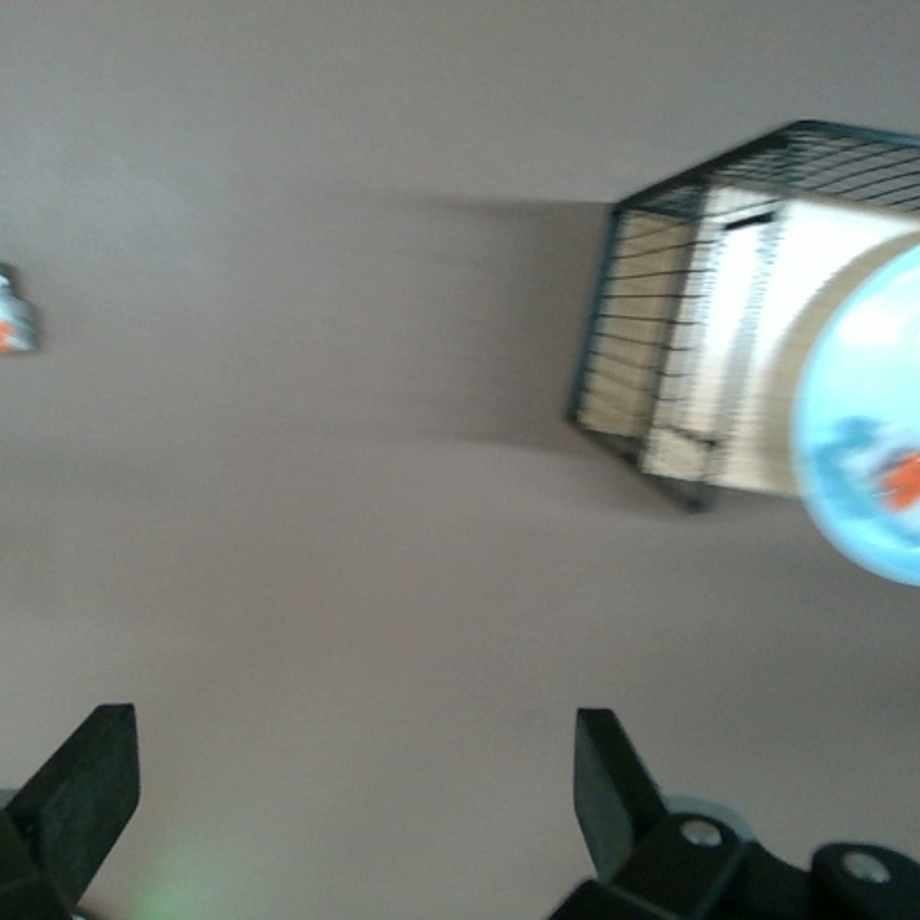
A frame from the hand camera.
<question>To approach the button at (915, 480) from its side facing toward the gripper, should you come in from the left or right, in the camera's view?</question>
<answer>left</answer>
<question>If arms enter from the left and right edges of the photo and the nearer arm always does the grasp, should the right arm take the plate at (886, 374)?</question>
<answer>yes</answer>
